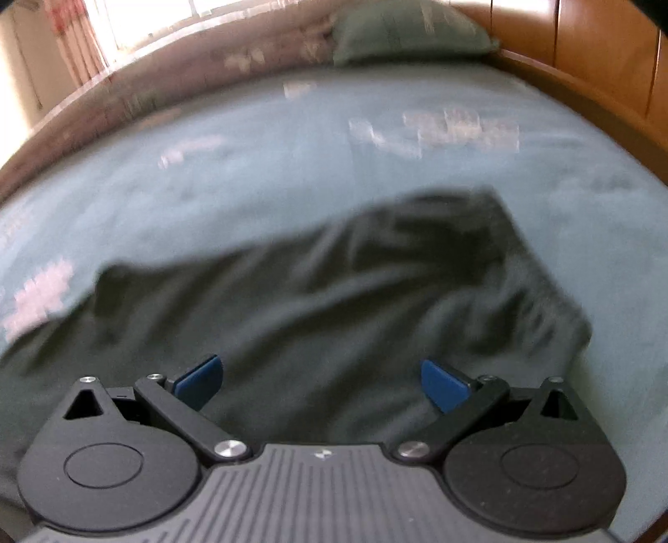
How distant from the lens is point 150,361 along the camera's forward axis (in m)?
0.170

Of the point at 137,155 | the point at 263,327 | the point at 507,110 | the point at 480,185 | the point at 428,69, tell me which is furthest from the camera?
the point at 428,69

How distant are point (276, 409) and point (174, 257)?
0.164 m

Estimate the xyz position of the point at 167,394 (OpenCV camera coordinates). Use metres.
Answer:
(-0.047, 0.032, 0.079)

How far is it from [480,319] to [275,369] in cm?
11.1

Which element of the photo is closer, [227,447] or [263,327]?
[227,447]

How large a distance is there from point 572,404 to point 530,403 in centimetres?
1.5

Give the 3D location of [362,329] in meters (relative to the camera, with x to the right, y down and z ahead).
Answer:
(0.019, 0.023, 0.164)

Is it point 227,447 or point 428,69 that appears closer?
point 227,447

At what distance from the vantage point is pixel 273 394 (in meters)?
0.149

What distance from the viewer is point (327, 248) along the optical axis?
19.9cm

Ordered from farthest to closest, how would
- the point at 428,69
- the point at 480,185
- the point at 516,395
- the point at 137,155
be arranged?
1. the point at 428,69
2. the point at 137,155
3. the point at 480,185
4. the point at 516,395

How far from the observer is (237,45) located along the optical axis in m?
0.652

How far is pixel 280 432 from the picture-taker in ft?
0.444

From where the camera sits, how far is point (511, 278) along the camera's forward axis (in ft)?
0.492

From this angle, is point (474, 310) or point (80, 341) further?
point (80, 341)

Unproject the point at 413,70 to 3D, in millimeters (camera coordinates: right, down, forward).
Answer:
(194, -480, 549)

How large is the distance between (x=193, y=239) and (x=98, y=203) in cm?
27.5

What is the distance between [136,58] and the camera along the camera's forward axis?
1.990ft

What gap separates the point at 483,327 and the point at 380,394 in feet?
0.210

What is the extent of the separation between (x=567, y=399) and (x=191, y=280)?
217 millimetres

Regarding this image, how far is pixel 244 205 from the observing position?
0.886 ft

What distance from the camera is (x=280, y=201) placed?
26.4cm
